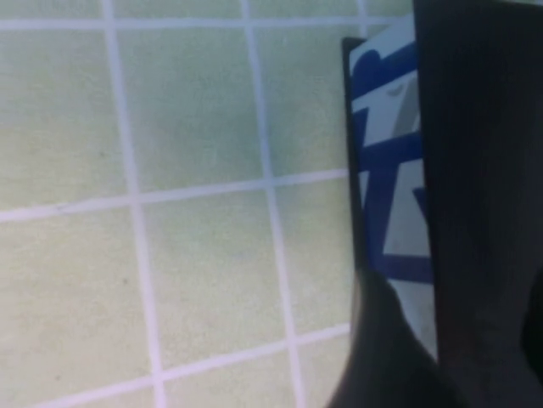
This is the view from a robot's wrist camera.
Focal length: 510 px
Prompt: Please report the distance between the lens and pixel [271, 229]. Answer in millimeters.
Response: About 154 mm

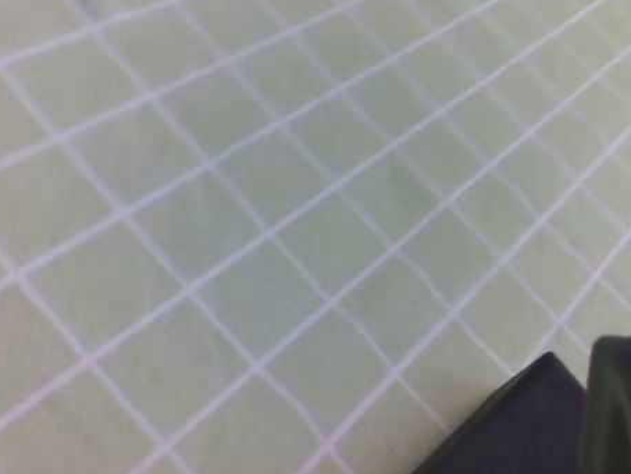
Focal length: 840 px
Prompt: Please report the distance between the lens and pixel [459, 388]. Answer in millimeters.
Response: About 354 mm

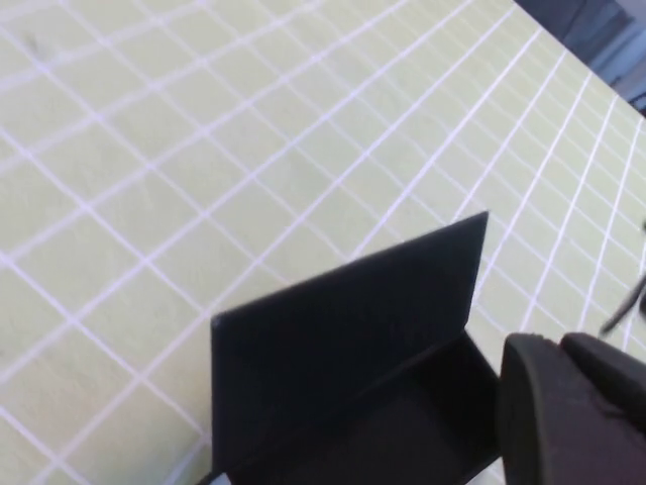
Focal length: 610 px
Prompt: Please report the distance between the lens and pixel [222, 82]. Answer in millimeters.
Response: About 411 mm

